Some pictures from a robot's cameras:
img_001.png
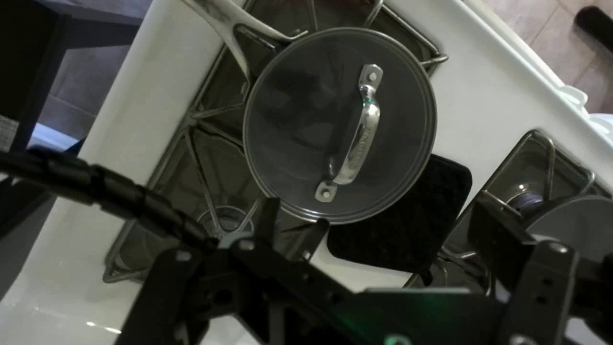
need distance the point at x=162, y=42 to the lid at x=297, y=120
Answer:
6.7 in.
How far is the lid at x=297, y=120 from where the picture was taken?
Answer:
11.4 in.
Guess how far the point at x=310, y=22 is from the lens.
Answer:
13.6 in.
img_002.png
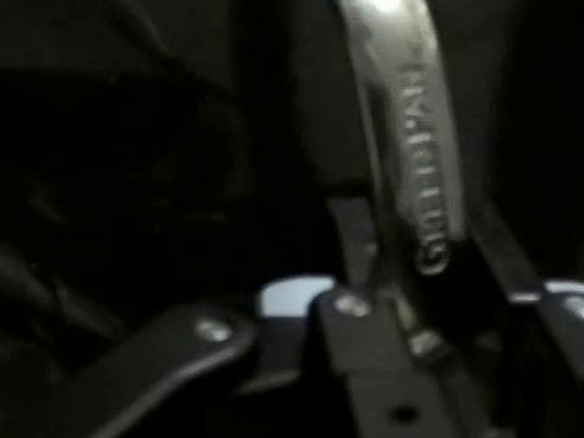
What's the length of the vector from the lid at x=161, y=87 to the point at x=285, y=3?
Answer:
1.1 in.
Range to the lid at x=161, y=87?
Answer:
7.2 in.
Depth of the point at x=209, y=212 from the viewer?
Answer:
7.4 in.
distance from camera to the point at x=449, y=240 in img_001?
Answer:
20.8 in.
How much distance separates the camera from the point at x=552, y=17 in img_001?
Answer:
54.1 in.
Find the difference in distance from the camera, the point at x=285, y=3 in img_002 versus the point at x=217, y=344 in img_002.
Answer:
2.7 in.
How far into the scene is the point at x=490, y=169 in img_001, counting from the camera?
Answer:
19.3 in.
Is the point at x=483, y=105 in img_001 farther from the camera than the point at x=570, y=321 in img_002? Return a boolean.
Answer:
True
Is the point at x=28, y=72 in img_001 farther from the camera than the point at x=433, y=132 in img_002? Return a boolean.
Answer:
True
